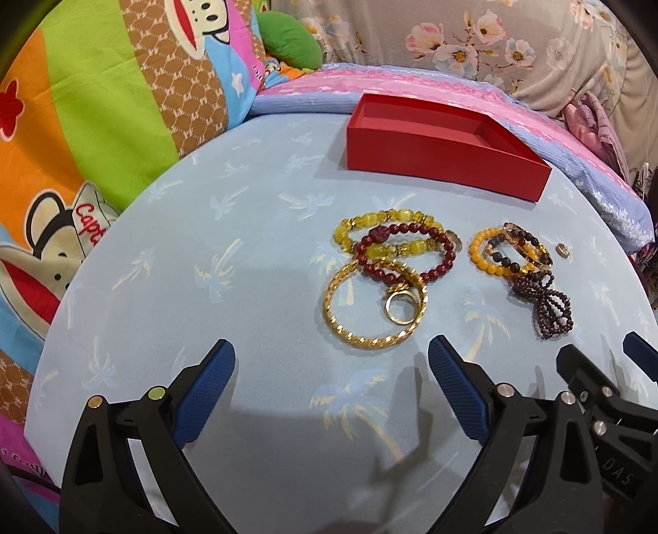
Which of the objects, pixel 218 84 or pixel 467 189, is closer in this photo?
pixel 467 189

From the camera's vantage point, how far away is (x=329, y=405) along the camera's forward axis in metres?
0.110

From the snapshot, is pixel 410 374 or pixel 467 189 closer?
pixel 410 374

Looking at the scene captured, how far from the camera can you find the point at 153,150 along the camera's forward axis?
24.7 centimetres

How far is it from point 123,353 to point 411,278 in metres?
0.200

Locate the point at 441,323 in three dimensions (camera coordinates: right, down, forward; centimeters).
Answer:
(6.6, 3.4, 13.7)

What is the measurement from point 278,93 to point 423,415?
607mm

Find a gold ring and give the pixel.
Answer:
[401,308]

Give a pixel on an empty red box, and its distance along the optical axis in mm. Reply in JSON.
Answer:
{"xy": [444, 164], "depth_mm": 230}

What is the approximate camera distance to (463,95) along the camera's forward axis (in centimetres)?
60.3

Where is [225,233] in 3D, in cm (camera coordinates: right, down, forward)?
(-8.6, -2.7, 19.6)

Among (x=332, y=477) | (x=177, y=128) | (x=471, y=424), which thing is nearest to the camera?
(x=471, y=424)

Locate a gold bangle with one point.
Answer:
(333,286)

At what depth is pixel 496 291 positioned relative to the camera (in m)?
0.150

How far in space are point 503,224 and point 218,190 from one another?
0.292 metres

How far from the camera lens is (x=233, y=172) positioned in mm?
270

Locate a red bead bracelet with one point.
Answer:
(448, 255)

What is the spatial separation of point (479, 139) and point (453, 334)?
0.414m

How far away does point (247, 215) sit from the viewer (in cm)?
21.1

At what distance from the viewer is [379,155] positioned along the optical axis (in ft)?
0.789

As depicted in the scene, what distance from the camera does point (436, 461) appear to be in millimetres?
85
